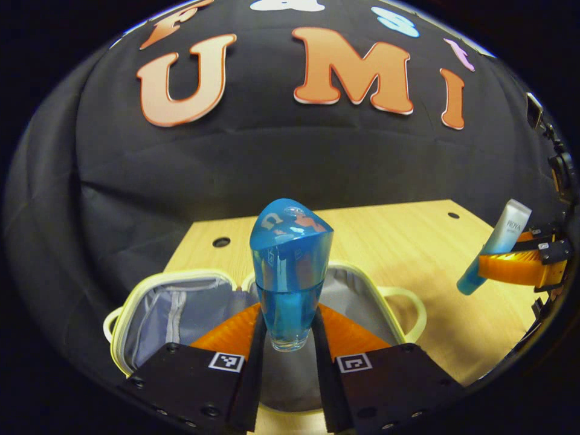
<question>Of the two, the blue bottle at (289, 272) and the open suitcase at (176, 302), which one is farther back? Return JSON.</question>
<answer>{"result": "open suitcase"}</answer>
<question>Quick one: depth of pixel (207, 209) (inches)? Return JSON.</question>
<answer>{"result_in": 25}</answer>
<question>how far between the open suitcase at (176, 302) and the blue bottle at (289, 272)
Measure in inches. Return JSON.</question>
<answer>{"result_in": 14}</answer>
